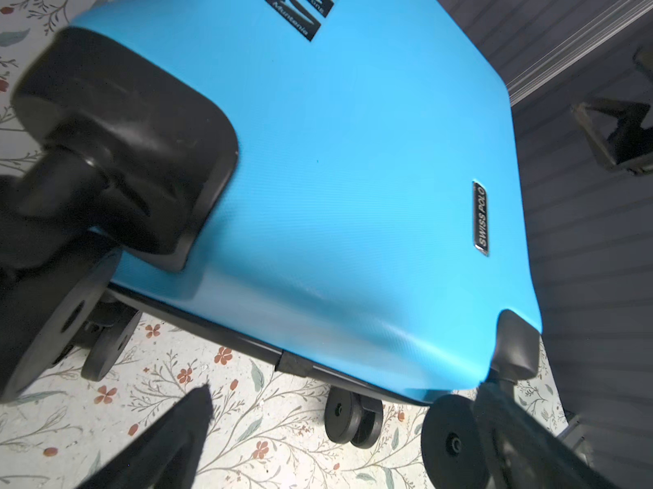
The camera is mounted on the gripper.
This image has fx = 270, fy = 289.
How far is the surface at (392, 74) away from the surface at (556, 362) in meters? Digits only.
0.748
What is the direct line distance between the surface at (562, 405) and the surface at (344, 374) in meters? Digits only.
0.745
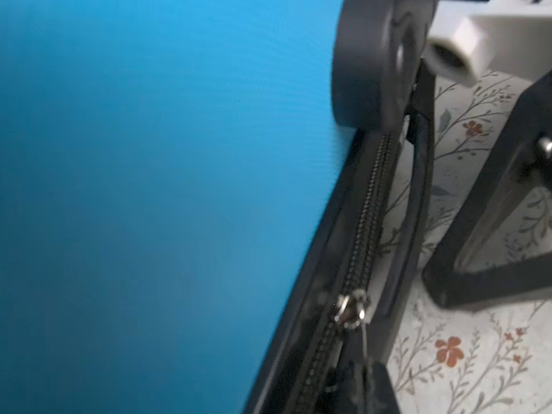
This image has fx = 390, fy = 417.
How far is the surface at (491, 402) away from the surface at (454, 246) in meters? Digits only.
0.083
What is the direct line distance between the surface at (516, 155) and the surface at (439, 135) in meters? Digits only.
0.166
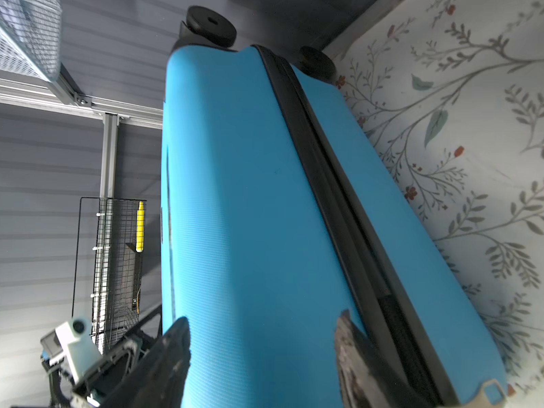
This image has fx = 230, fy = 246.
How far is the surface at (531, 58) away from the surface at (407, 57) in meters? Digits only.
0.100
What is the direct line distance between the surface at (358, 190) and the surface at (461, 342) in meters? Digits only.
0.112
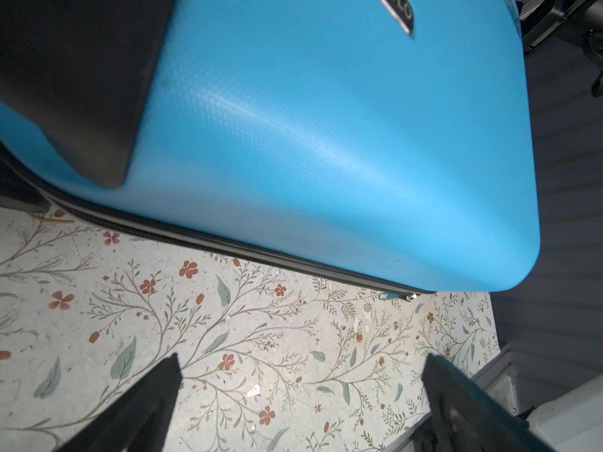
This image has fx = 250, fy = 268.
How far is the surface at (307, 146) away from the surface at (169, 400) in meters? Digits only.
0.095
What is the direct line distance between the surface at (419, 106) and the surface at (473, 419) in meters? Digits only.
0.108
